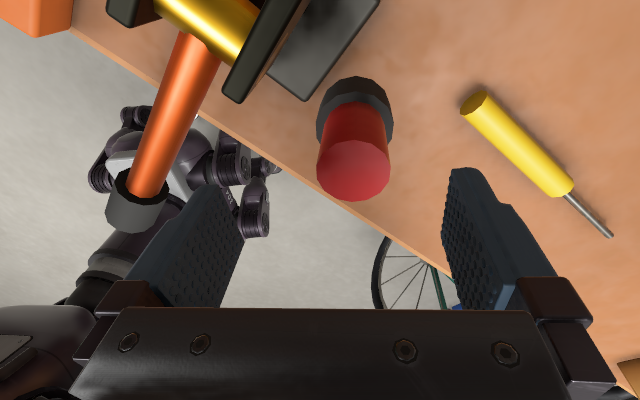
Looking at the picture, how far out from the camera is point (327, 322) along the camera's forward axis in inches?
2.50

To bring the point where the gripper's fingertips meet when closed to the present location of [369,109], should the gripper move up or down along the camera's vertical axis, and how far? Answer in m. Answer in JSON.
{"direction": "up", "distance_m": 0.059}

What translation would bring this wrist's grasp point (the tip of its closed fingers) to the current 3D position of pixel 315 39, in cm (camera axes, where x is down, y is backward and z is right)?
(-15.5, -14.4, -1.0)

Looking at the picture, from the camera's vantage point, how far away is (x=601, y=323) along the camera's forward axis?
1.864 ft

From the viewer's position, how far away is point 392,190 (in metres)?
0.41

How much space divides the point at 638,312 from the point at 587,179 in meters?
0.37

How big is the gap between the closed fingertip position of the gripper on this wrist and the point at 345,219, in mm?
1520

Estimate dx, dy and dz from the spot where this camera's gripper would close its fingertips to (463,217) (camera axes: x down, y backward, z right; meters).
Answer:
(0.001, 0.031, 0.043)

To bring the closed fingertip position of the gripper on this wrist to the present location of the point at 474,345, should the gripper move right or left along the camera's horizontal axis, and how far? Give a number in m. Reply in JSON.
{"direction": "right", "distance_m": 0.024}

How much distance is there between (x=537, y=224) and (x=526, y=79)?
0.744 feet

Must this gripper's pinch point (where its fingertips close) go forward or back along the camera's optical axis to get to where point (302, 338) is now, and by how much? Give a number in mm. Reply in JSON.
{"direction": "back", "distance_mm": 70}

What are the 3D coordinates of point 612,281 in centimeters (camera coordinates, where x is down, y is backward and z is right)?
(13.6, -48.9, 48.9)

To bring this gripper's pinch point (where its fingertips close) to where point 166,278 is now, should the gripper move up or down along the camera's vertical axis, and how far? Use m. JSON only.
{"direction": "down", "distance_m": 0.020}

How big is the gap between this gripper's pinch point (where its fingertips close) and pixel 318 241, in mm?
1669

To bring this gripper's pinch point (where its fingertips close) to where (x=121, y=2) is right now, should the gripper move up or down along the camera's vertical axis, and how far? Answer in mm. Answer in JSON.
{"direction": "up", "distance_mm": 128}

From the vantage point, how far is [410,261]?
1813 mm

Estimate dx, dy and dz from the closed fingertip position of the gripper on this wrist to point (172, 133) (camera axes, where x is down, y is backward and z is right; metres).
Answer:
(-0.066, -0.139, -0.142)

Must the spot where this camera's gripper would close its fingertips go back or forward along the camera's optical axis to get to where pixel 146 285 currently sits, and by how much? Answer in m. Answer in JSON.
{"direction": "back", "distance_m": 0.044}

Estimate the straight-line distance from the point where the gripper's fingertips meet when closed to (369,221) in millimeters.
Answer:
336

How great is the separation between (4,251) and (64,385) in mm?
2695
